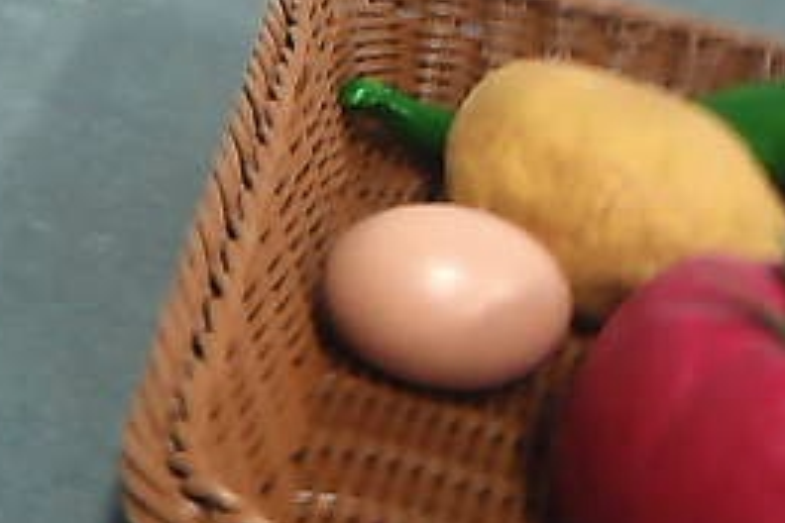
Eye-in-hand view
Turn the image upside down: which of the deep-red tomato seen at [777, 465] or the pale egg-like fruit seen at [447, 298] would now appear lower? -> the pale egg-like fruit
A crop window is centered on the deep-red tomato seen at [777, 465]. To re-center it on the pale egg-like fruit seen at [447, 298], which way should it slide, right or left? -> left
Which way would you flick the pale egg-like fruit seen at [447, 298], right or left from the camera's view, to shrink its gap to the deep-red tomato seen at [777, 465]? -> right
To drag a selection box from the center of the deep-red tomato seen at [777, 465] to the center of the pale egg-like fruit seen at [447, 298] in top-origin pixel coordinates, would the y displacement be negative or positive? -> negative
